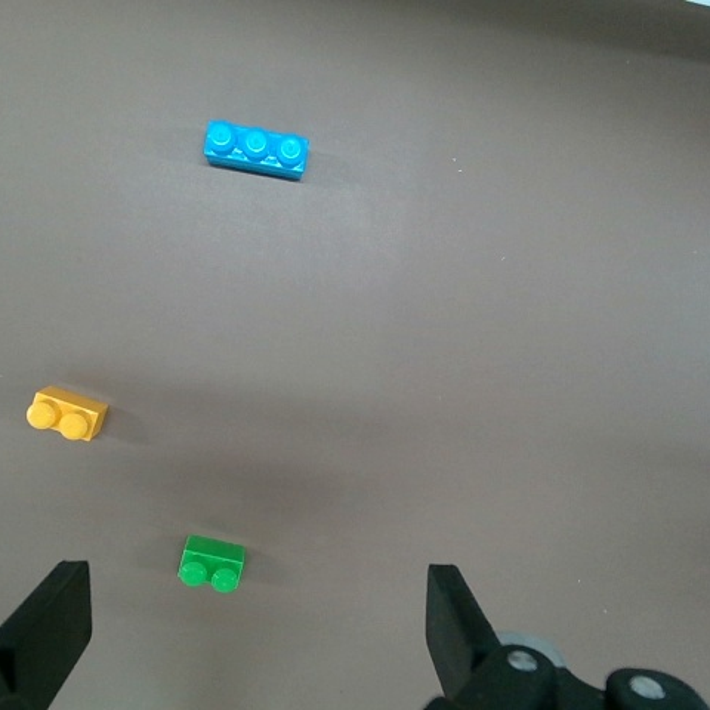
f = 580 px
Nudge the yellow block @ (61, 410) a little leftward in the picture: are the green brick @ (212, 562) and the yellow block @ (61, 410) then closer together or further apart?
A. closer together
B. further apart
B.

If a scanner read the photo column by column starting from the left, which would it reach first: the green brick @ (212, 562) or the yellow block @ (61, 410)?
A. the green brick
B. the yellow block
B.

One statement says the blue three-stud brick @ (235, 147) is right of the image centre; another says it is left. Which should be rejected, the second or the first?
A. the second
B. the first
B.

